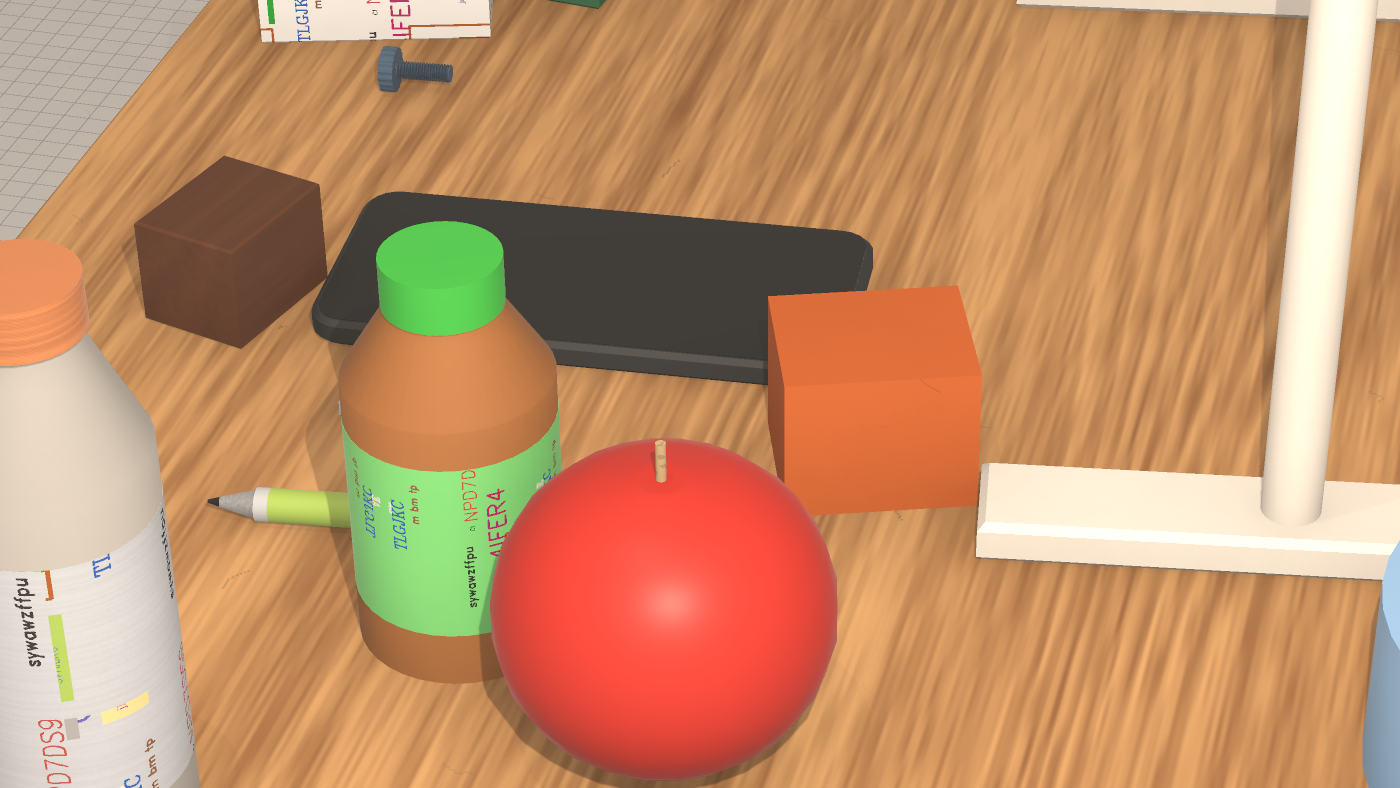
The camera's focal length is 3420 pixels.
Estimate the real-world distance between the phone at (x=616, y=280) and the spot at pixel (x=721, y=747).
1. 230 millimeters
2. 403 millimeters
1
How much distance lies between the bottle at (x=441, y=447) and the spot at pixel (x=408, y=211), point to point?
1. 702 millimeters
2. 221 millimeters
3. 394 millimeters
2
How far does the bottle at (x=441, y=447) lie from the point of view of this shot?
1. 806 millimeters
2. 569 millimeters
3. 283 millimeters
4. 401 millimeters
1
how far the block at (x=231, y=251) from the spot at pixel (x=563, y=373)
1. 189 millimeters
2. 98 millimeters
2
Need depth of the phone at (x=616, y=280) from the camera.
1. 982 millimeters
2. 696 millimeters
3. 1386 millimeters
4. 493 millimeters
1
